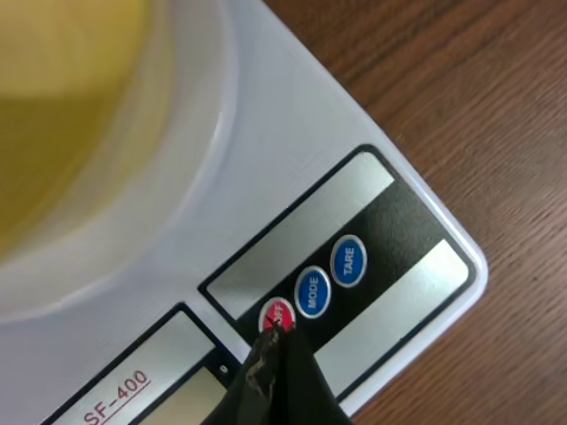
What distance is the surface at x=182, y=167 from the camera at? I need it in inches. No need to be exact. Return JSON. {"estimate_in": 4}
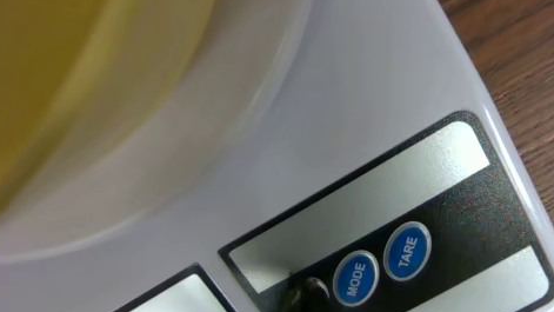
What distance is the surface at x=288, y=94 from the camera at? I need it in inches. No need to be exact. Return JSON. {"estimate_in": 3}
